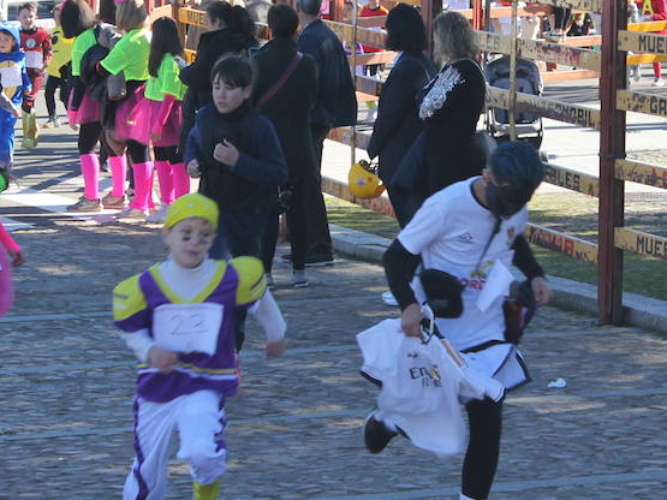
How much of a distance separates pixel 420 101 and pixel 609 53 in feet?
4.10

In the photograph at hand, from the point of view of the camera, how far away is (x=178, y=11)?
59.1ft

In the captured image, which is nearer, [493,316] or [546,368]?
[493,316]

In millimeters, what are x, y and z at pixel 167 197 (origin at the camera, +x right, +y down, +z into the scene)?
(-1307, -412, 15791)

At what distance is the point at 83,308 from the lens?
12178mm

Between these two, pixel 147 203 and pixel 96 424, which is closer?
pixel 96 424

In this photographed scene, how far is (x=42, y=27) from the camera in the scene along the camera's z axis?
86.7 ft

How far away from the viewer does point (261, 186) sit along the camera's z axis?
10.3 m

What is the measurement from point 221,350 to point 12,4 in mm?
22388

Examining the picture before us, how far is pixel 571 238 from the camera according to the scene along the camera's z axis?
39.6 feet

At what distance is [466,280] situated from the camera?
6788mm

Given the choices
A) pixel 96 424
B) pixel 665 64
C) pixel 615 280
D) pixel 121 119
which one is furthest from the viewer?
pixel 665 64

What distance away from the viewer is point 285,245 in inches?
575

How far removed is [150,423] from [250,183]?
3884 mm

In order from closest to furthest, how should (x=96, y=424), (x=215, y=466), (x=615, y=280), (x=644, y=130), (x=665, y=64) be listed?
(x=215, y=466), (x=96, y=424), (x=615, y=280), (x=644, y=130), (x=665, y=64)

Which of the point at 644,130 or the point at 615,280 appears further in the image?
the point at 644,130

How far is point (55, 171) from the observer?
18.7 metres

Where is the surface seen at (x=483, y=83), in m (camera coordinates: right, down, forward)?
(0.75, -0.83, 10.00)

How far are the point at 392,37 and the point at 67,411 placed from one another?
3102 mm

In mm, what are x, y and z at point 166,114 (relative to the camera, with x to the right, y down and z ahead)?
(-1245, -1008, 14923)

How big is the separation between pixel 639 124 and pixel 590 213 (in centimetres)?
558

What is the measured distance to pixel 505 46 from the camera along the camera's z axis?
12551 millimetres

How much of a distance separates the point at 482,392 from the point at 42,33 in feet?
52.9
